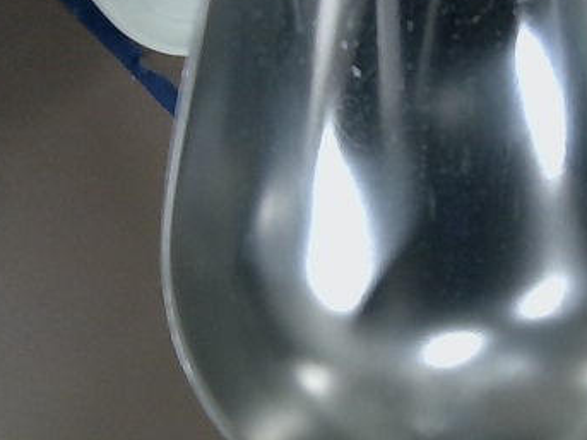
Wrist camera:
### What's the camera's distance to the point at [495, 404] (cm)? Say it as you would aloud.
Fourteen centimetres

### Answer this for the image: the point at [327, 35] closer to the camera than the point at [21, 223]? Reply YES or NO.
YES

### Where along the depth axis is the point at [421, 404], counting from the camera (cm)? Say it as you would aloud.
Fourteen centimetres

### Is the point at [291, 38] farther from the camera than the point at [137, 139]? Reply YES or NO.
NO

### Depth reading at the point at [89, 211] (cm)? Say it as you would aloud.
Thirty-six centimetres

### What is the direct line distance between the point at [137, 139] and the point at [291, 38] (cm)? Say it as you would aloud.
Nineteen centimetres

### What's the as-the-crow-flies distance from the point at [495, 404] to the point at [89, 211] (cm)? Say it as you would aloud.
Twenty-five centimetres

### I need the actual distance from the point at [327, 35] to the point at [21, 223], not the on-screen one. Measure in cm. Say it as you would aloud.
Twenty-three centimetres

